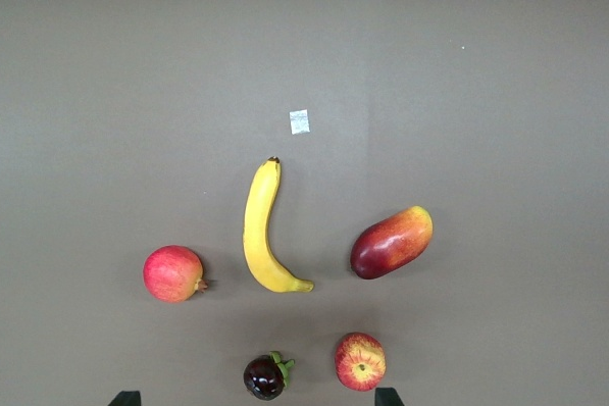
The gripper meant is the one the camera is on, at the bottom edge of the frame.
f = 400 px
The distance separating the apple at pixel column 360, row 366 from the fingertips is 15.2 inches.
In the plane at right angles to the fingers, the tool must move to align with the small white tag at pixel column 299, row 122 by 1.1 inches right and 7.8 inches up.
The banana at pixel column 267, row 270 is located 14.9 inches from the end effector's fingertips.
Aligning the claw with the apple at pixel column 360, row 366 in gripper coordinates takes 4.3 inches right and 4.9 inches down.
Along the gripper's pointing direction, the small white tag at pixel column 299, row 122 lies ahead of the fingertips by 15.2 inches.
